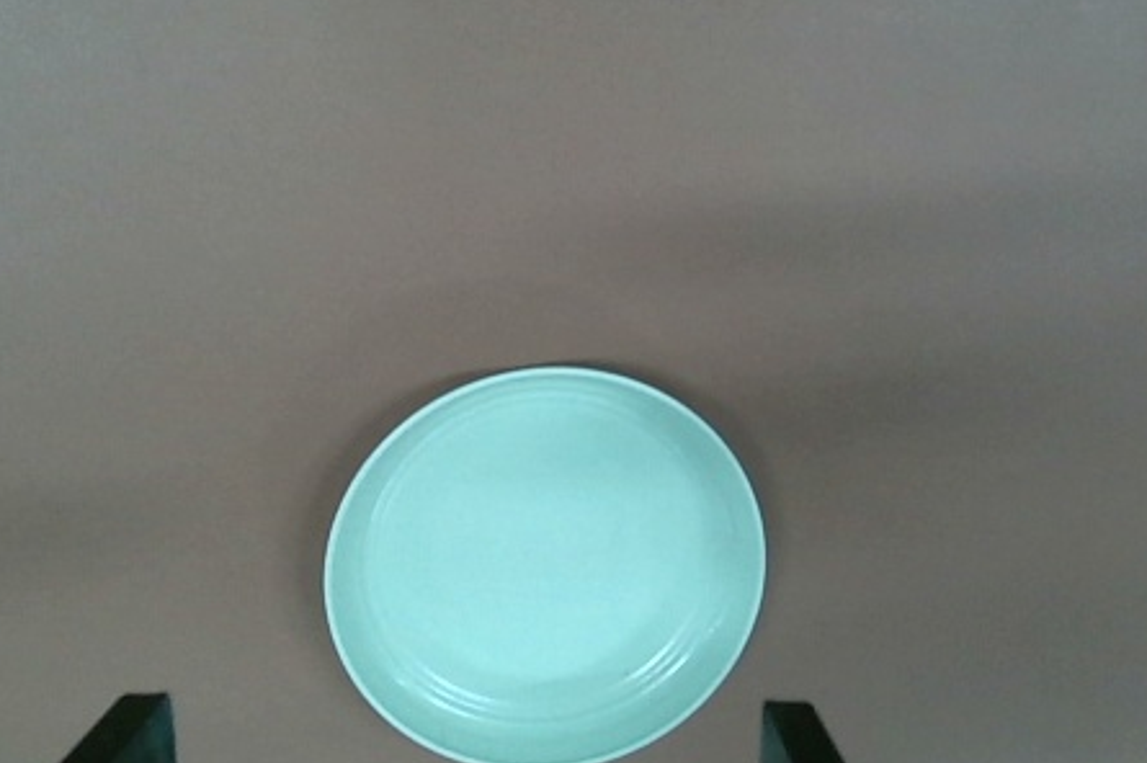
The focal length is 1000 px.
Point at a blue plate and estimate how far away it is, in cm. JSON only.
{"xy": [545, 568], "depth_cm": 46.8}
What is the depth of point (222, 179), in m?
0.411
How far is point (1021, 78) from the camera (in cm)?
43.1
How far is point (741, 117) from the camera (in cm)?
42.4
